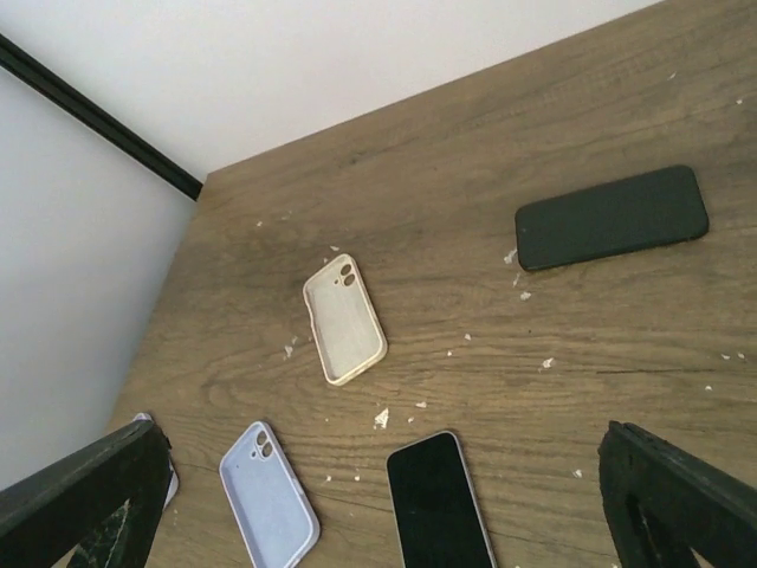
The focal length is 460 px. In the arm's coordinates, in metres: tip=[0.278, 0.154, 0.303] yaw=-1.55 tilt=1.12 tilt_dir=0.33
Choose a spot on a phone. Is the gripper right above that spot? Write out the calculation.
Phone: pixel (651, 210)
Spot straight below the gripper: (621, 547)
Error right in the image ≈ 0.089 m
Error up in the image ≈ 0.239 m
Image right, in the arm's axes = (cos(yaw), sin(yaw)) = (cos(-1.55), sin(-1.55)) = (0.021, -1.000)
Image up, in the arm's axes = (-sin(yaw), cos(yaw)) = (1.000, 0.021)
Move = error right × image right + error up × image up = 0.089 × (0.021, -1.000) + 0.239 × (1.000, 0.021) = (0.241, -0.084) m
Target = tip + move = (0.278, 0.154) + (0.241, -0.084) = (0.519, 0.070) m
Distance to move = √(0.241² + (-0.084)²) = 0.255 m
Lined up (within 0.02 m)? 0.255 ≥ 0.02, so no
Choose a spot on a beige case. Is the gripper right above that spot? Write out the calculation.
Beige case: pixel (348, 334)
Spot straight below the gripper: (621, 547)
Error right in the image ≈ -0.220 m
Error up in the image ≈ 0.212 m
Image right, in the arm's axes = (cos(yaw), sin(yaw)) = (cos(-1.55), sin(-1.55)) = (0.021, -1.000)
Image up, in the arm's axes = (-sin(yaw), cos(yaw)) = (1.000, 0.021)
Move = error right × image right + error up × image up = -0.220 × (0.021, -1.000) + 0.212 × (1.000, 0.021) = (0.207, 0.224) m
Target = tip + move = (0.278, 0.154) + (0.207, 0.224) = (0.485, 0.378) m
Distance to move = √(0.207² + 0.224²) = 0.305 m
Lined up (within 0.02 m)? 0.305 ≥ 0.02, so no
